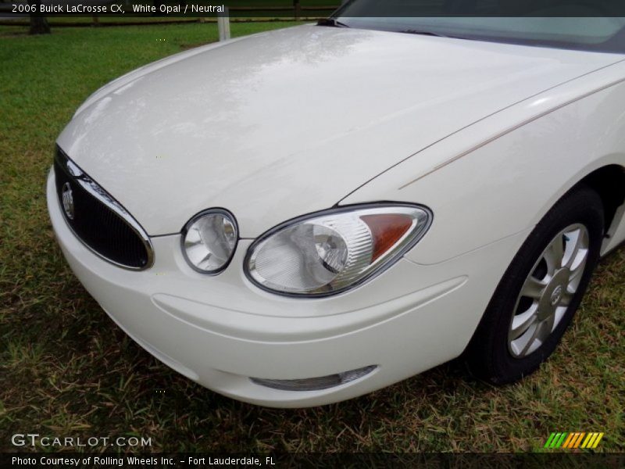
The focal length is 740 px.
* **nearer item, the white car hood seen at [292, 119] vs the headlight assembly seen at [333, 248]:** the headlight assembly
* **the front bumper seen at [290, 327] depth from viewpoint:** 1.80 m
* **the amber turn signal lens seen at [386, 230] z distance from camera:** 1.83 m
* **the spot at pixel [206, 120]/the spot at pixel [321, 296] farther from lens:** the spot at pixel [206, 120]
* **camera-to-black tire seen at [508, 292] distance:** 2.05 m
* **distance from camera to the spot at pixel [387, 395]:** 2.31 m
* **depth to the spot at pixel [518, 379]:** 2.36 m
